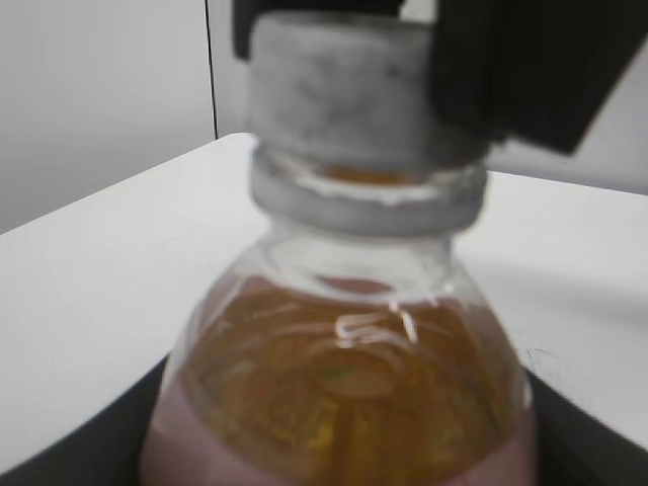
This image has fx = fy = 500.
Prompt: Identify whichever of the spot at pixel column 88, row 156 and the spot at pixel column 93, row 331 lies farther from the camera.
Response: The spot at pixel column 88, row 156

Prompt: Which of these two is further from the camera: the spot at pixel column 174, row 235, the spot at pixel column 149, row 289?
Response: The spot at pixel column 174, row 235

Prompt: How much distance separates the camera from the spot at pixel column 58, row 51? Report lengths in centimeters.
Response: Roughly 54.1 cm

Prompt: Work out how far the spot at pixel column 14, row 70 is from the camera's viewpoint. Report lengths in centimeters.
Response: Roughly 51.0 cm

Prompt: quick q: the spot at pixel column 183, row 313 under 60 cm from the cam? True or false?
Response: True

Prompt: Straight-line distance, the spot at pixel column 149, row 289 to the spot at pixel column 174, row 235? Report lengths in centimeters.
Response: Roughly 8.6 cm

